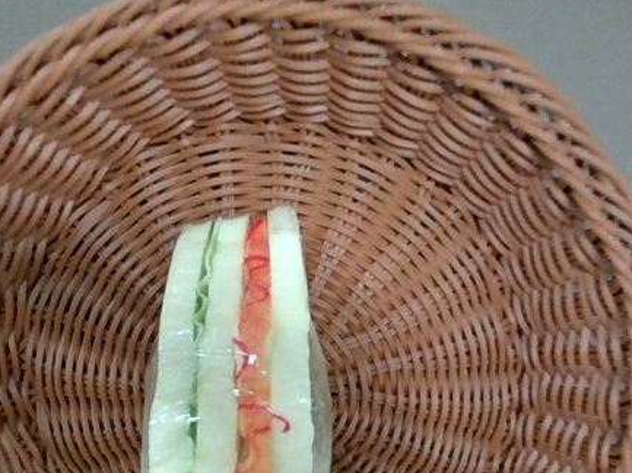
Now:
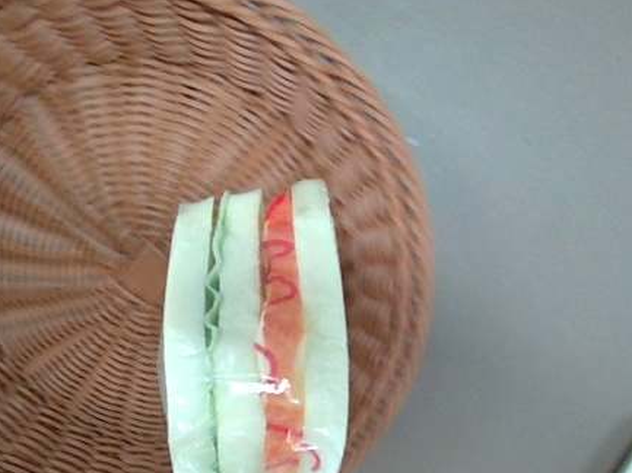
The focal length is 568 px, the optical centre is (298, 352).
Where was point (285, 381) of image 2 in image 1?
moved
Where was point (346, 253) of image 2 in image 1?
[520, 393]
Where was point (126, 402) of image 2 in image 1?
out of view
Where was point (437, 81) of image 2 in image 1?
out of view
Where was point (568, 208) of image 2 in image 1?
out of view
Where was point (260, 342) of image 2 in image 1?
moved
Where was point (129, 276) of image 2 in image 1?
hidden
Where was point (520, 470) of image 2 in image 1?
out of view
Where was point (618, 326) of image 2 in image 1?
out of view
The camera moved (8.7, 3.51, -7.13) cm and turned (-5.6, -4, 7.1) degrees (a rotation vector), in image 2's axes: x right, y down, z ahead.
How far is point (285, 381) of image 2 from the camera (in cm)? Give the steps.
In image 1: it moved, so can't triangulate
Estimated depth ≈ 14.1 cm
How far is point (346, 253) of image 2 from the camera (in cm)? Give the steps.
In image 1: (520, 393)
Lens distortion: small
Corrected for the turn = (520, 393) rotated by (5.6, 4, -7.1) degrees = (567, 307)
Shift in x = 567 - 346 = 221 px
Pixels from centre = 567 - 298 = 269 px
Depth = (focal length · move right - pixels from centre · move ahead) / shift = (568 · 8.7 - 269 · (-7.13)) / 221 = (4941.6 - (-1917.97)) / 221 = 6859.57 / 221 = 31.0 cm
